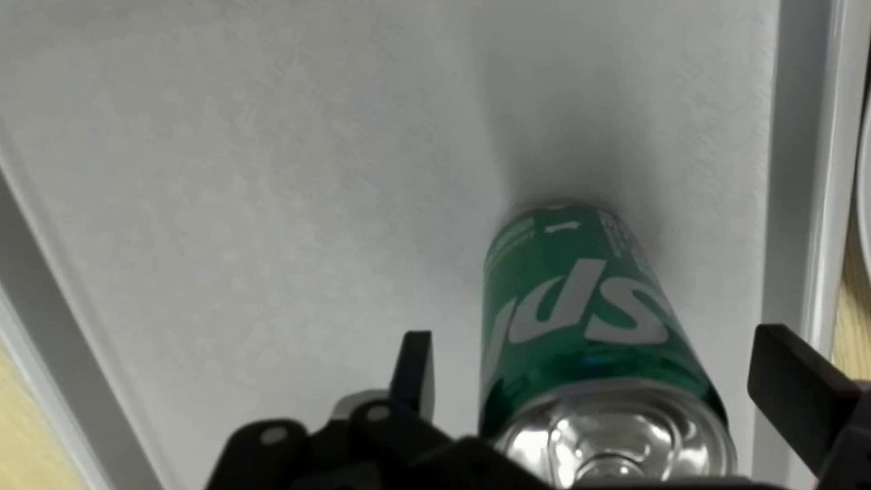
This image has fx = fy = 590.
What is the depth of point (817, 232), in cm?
19.5
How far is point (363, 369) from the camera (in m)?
0.241
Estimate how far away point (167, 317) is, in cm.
23.3
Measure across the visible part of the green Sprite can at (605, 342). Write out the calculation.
Physical span ≈ 4.9 cm
Edge pixels: (482, 353), (687, 336)
Span in the image = √((687 - 482)² + (353 - 336)²) = 206 px
